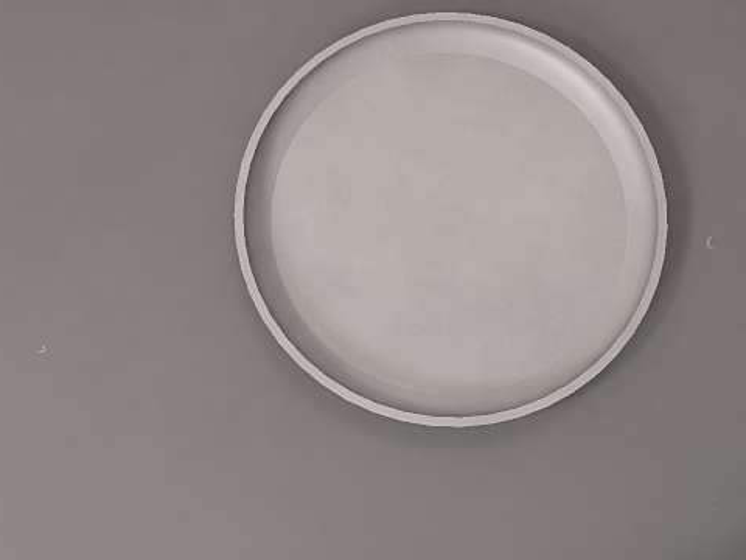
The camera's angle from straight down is 14°.
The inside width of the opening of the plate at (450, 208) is 13.8 cm.
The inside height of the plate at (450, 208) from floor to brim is 0.8 cm.
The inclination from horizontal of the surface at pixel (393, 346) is 0°.
